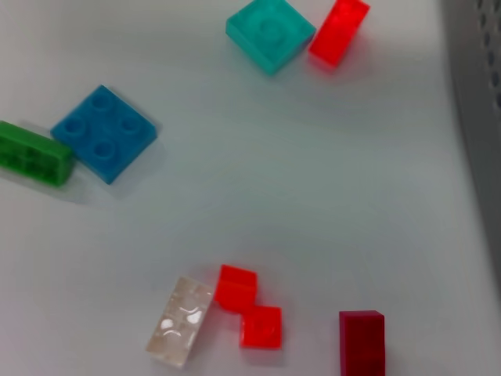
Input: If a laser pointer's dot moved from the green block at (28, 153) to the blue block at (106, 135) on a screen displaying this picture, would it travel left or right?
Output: Right.
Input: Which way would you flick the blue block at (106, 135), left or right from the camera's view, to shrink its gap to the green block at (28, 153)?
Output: Left.
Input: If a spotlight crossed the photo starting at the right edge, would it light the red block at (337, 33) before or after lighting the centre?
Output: Before.
